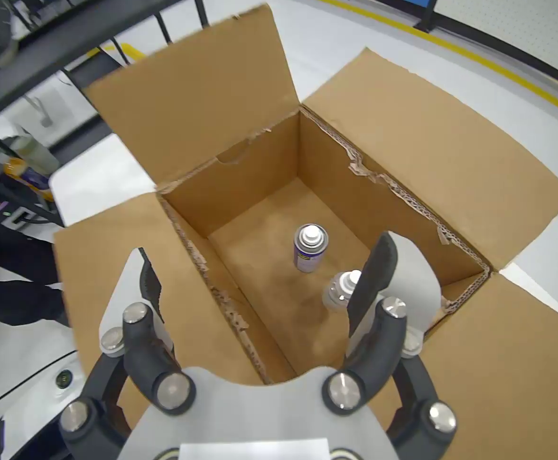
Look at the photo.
Input: Estimate the distance between the camera and the can at pixel (310, 248).
1) 0.30 metres 2) 2.55 metres 3) 0.61 metres 4) 1.25 metres
Output: 1
Input: Estimate how far the bottle at pixel (340, 290) lies from the can at pixel (310, 248) in the physical scene.
1) 0.06 metres 2) 0.12 metres
Output: 1
Input: How far is the bottle at pixel (340, 290) from me, looking through this camera?
1) 0.28 metres 2) 0.16 metres
Output: 1
